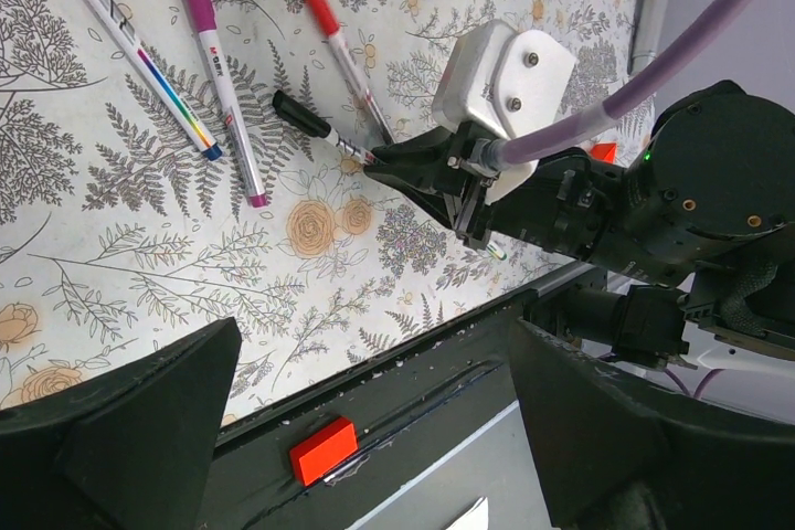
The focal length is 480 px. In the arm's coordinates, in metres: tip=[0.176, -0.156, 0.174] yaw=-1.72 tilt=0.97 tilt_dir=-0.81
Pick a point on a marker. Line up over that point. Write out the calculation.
Marker: pixel (190, 122)
Where the gripper would land: (177, 267)
Offset right in the image ≈ 0.007 m
Offset up in the image ≈ 0.080 m
Image right, in the arm's axes = (cos(yaw), sin(yaw)) = (cos(-1.72), sin(-1.72)) = (-0.149, -0.989)
Image up, in the arm's axes = (-sin(yaw), cos(yaw)) = (0.989, -0.149)
Move = offset right · image right + offset up · image up = 0.007 · (-0.149, -0.989) + 0.080 · (0.989, -0.149) = (0.078, -0.019) m
Goal = tip + move = (0.176, -0.156) + (0.078, -0.019) = (0.254, -0.175) m
Length of the move = √(0.078² + (-0.019)²) = 0.080 m
Already lined up (within 0.02 m)? 0.080 ≥ 0.02, so no
